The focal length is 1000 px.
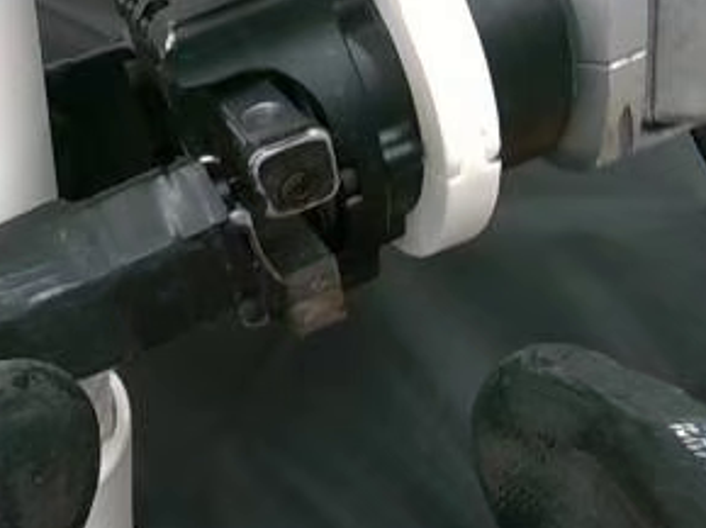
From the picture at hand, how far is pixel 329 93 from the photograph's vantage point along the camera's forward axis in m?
0.15

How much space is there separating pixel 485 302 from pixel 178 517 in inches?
4.51

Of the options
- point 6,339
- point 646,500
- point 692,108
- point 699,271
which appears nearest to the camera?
point 646,500

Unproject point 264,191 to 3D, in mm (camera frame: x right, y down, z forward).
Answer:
(-13, -10, 143)

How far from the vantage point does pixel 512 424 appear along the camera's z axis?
0.308ft

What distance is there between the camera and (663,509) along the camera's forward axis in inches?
2.79

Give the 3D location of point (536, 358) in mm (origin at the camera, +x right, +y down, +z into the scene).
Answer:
(17, 9, 95)

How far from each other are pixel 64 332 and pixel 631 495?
8.8 centimetres

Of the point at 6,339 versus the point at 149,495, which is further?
the point at 149,495

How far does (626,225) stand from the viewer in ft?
1.11

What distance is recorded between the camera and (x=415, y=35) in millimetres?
156

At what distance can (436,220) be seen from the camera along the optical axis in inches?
6.47

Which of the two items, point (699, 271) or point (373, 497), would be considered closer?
point (373, 497)

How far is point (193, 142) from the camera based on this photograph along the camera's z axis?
159 millimetres

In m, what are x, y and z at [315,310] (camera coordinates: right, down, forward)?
(-0.006, 0.007, 0.150)

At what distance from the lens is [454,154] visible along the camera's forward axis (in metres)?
0.16

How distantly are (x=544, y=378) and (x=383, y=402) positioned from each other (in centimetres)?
17.3

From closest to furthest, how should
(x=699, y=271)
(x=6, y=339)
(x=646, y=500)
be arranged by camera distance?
(x=646, y=500)
(x=6, y=339)
(x=699, y=271)

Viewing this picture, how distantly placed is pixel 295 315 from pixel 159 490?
0.331ft

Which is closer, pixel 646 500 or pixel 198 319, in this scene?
pixel 646 500

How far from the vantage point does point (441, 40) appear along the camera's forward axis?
0.517 ft

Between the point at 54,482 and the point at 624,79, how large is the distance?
0.13m

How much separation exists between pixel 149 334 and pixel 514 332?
163 millimetres
